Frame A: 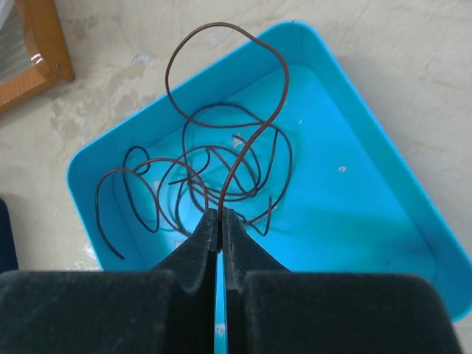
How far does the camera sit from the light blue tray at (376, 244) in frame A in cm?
21.5cm

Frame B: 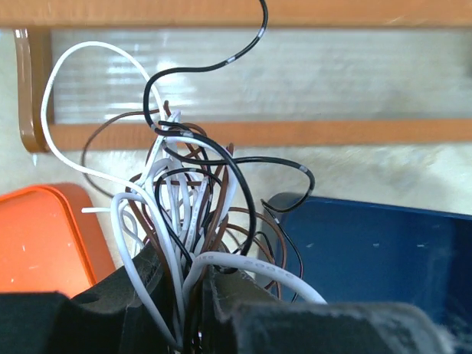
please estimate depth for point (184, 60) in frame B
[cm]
28.6cm

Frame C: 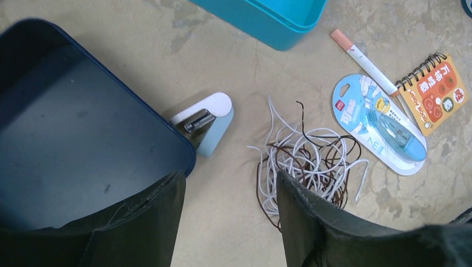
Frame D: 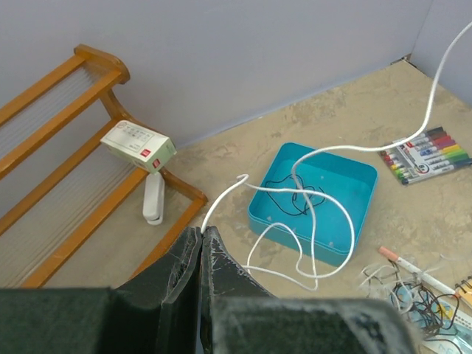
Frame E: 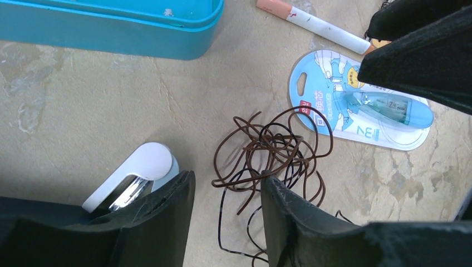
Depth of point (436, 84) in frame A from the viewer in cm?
22.3cm

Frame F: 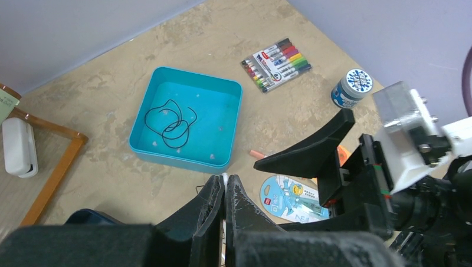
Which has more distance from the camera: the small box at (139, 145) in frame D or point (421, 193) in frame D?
Point (421, 193) in frame D

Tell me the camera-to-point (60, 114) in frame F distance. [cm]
51.3cm

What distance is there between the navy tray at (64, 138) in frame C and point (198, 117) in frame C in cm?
13.7cm

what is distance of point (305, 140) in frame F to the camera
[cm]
27.7cm

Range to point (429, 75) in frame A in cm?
22.5cm

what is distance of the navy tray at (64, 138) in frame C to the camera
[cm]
25.2cm

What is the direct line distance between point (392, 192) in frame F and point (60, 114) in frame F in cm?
58.0cm

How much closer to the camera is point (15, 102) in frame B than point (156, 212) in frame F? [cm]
19.6cm

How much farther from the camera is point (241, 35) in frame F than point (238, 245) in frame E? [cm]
43.6cm

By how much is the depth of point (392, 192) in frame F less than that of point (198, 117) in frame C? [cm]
7.1cm

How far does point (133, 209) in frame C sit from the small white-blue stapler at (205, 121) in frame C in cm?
18.0cm

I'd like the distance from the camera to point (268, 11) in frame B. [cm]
13.7cm

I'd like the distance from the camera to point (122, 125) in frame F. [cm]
51.7cm

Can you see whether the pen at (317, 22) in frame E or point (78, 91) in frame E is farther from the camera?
The pen at (317, 22) in frame E

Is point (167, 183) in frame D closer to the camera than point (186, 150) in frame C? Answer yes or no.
No

